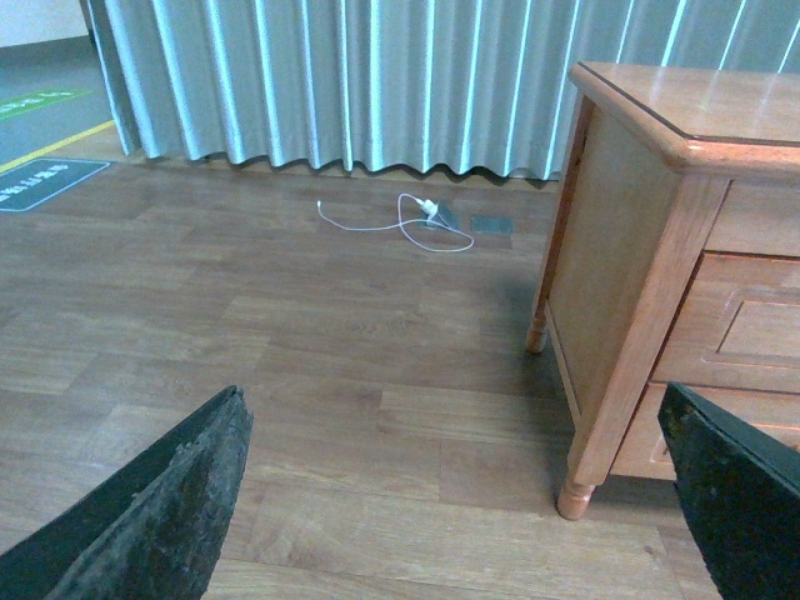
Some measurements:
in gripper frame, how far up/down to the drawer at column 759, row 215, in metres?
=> 0.068 metres down
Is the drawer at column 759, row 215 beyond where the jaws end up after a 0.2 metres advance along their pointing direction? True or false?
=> true
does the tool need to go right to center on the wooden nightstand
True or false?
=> true
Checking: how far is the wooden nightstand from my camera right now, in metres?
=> around 0.441 metres
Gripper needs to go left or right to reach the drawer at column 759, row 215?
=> right
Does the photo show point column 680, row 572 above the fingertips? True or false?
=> false
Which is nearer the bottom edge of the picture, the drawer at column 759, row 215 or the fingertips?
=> the fingertips
